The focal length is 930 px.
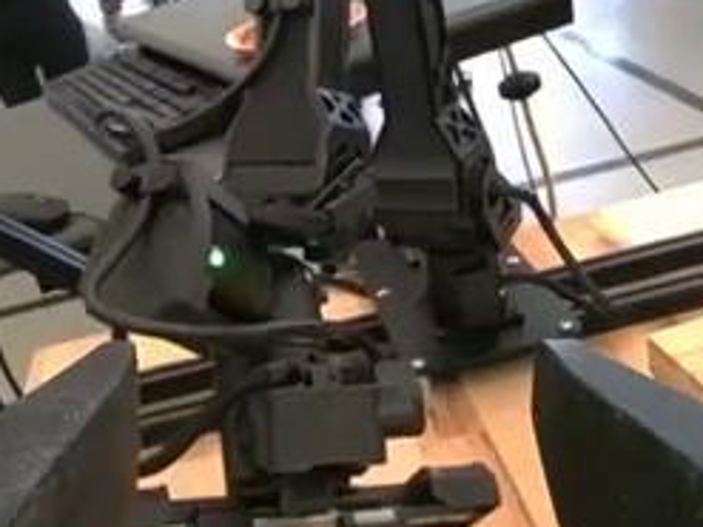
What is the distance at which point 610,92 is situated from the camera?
350.5cm

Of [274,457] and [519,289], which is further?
[519,289]

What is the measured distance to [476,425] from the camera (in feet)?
2.01

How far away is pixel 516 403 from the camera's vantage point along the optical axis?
62.5 cm

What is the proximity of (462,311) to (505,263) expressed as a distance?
0.262 feet

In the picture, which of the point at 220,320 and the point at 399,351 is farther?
the point at 399,351

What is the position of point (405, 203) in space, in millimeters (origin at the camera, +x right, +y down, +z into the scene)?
(34, -40, 617)

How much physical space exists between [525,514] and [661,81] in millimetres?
3220

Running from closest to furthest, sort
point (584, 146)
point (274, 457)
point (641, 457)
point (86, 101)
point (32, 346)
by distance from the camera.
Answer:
point (641, 457)
point (274, 457)
point (32, 346)
point (86, 101)
point (584, 146)

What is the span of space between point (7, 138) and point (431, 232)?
31.13 inches

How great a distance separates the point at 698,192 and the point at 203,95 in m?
0.55

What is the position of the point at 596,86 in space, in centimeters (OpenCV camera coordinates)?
(91.6, -67.1, 357.6)

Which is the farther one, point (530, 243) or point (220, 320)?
point (530, 243)

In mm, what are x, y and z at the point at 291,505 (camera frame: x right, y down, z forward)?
(-26, 101, 394)

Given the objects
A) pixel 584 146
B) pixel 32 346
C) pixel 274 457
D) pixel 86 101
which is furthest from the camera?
pixel 584 146

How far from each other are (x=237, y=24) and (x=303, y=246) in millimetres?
878

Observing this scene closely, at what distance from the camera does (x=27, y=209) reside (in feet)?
2.92

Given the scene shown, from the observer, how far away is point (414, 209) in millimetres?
618

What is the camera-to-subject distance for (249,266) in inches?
15.49

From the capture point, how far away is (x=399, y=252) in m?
0.78

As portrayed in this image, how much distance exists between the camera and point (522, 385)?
2.106ft

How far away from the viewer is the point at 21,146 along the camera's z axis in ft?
3.78

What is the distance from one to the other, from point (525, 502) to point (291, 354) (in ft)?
0.69
